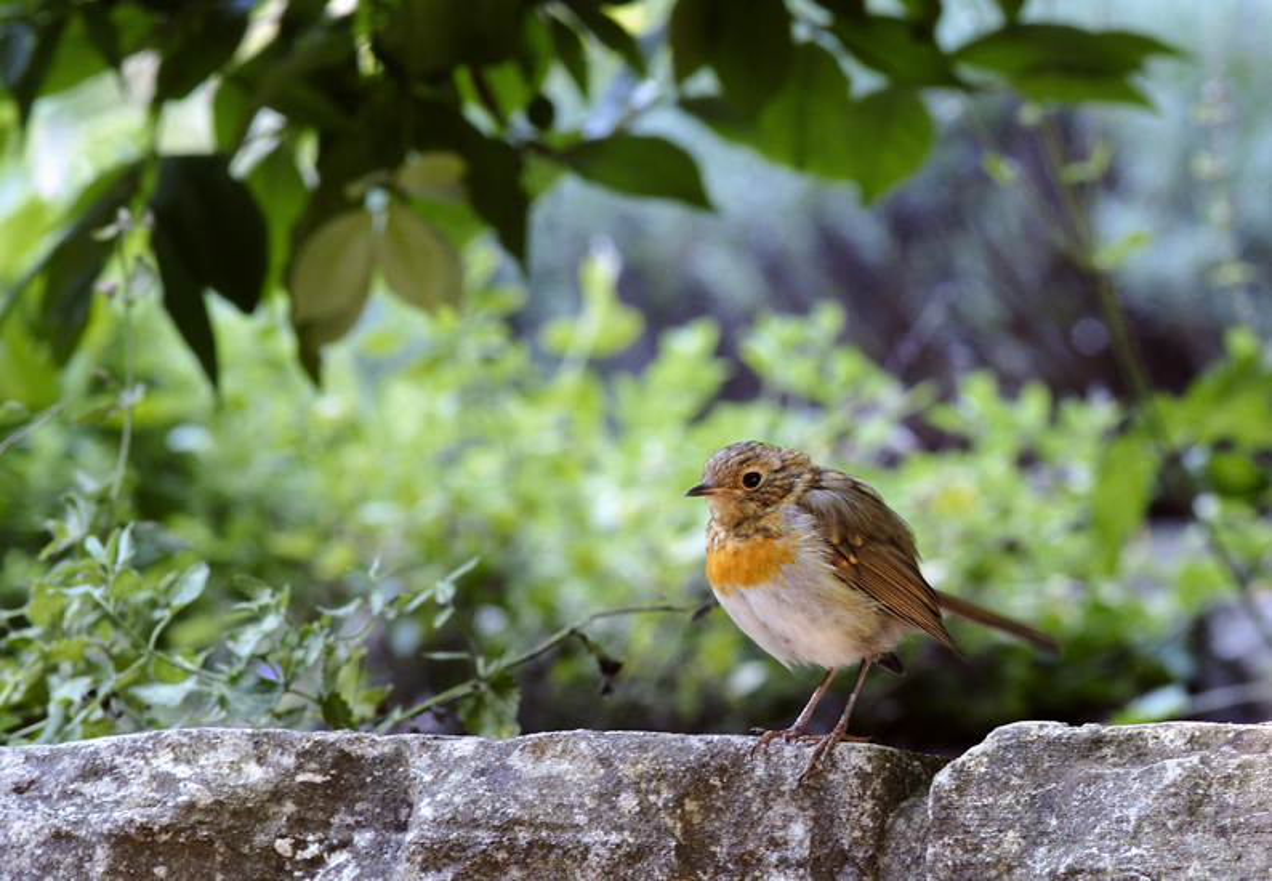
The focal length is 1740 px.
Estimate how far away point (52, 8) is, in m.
0.59
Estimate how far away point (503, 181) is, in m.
0.61
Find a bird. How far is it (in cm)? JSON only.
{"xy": [822, 575], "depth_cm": 53.0}
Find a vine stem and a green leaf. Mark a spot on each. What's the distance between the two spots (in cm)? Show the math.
Vine stem: pixel (521, 660), depth ≈ 51.8 cm
Green leaf: pixel (833, 127), depth ≈ 65.1 cm
Gap across the image ≈ 21.3 cm
Depth gap = 65.1 - 51.8 = 13.3 cm
Total distance = √(gap across the image² + depth gap²) = √(21.3² + 13.3²) = 25.1 cm
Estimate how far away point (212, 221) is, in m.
0.60
